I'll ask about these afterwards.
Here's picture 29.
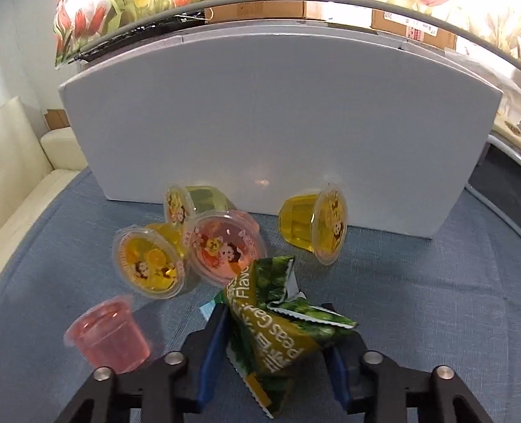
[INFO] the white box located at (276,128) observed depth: 12.9 cm.
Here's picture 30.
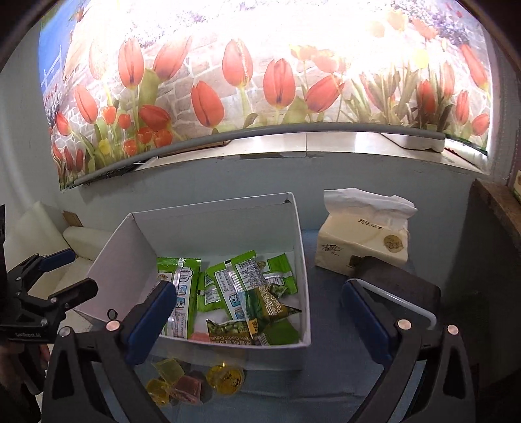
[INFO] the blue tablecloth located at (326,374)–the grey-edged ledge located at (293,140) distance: 46.2 cm.
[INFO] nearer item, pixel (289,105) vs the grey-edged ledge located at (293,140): Pixel (289,105).
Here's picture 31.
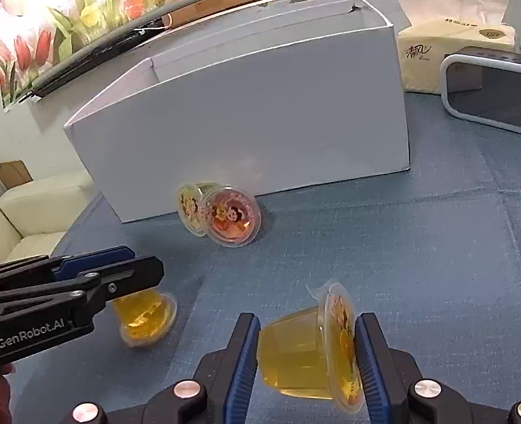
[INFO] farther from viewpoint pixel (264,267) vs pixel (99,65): Pixel (99,65).
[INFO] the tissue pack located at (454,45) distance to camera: 29.6 cm.
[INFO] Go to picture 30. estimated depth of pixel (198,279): 31.4 cm.
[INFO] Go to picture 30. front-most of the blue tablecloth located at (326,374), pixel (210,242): The blue tablecloth located at (326,374).
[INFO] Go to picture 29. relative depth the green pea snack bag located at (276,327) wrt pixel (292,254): -6.8 cm.
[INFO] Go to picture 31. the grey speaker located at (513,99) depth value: 24.1 cm.
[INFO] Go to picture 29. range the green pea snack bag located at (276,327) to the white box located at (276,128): 9.8 cm.
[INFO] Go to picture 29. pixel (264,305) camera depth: 10.2 cm.
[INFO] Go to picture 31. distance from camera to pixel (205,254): 26.5 cm.
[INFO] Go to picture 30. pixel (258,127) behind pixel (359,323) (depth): 27.9 cm.
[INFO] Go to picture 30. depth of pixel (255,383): 18.9 cm.
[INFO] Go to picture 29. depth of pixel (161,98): 12.7 cm.
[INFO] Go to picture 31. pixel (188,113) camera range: 25.5 cm.
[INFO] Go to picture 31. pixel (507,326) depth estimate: 14.0 cm.
